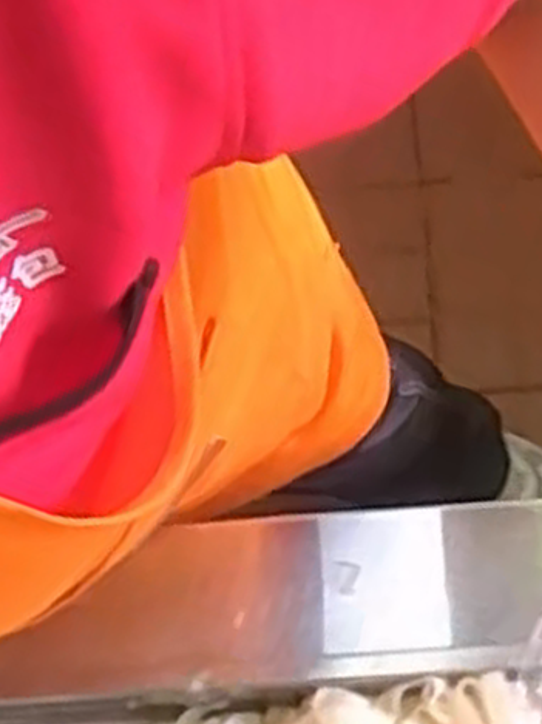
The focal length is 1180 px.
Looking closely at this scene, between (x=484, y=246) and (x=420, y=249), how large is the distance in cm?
8.5

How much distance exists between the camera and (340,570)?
696mm

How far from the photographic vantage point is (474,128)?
1567mm

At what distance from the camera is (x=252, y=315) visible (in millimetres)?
589

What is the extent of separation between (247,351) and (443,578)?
198 millimetres

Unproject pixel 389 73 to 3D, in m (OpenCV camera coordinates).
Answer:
(0.032, -0.077, 0.308)

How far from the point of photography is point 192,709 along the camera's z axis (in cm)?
67.3

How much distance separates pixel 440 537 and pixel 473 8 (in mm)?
429

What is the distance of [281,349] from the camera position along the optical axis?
63.0cm

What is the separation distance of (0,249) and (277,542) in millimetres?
473

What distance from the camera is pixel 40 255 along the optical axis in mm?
262

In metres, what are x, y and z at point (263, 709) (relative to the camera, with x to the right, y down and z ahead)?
(-0.002, 0.181, 0.665)

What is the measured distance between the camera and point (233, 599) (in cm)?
70.1

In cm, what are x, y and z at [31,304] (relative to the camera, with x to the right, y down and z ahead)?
(-5.3, -1.3, 27.2)

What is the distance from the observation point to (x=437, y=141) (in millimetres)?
1582

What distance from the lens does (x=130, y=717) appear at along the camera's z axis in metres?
0.67

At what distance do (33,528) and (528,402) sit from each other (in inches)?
49.90
